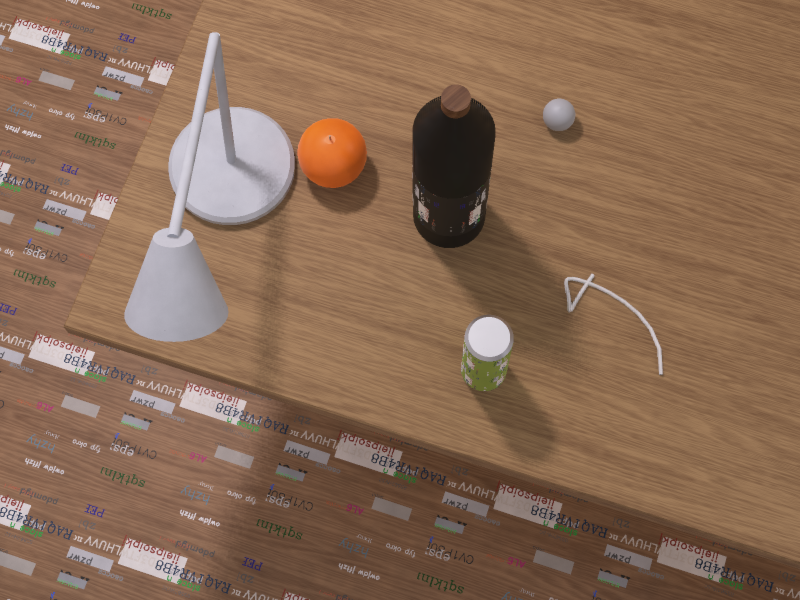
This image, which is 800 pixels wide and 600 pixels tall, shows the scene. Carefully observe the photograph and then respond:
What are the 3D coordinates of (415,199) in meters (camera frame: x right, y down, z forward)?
(0.018, -0.116, 1.608)

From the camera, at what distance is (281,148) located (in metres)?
1.705

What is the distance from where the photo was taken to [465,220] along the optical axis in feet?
5.263

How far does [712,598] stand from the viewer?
7.194 ft

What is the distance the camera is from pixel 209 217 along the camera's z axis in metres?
1.681

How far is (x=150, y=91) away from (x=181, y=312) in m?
1.178

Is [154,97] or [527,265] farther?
[154,97]

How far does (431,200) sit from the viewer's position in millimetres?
1556

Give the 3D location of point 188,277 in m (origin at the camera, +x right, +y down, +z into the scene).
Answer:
(-0.210, -0.022, 1.389)

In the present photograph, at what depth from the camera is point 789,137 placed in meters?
1.722

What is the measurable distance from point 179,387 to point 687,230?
0.975 meters

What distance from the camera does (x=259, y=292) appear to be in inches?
65.59

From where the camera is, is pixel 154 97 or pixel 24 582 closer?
pixel 24 582

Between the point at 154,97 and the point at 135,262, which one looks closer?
the point at 135,262

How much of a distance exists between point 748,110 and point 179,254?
2.508 ft

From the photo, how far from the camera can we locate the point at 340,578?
2.209 metres

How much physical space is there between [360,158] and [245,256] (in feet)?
0.597
